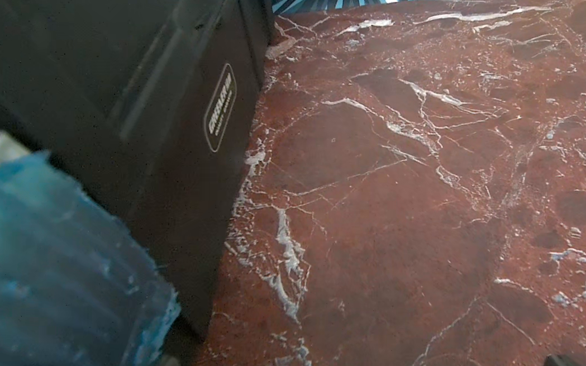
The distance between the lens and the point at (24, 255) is 9 centimeters.
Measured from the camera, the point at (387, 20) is 35 centimeters away.
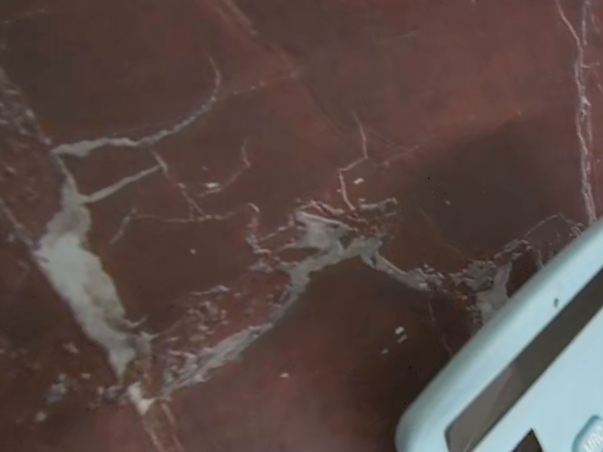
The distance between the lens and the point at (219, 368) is 15 centimeters.
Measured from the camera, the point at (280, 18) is 18 centimeters away.
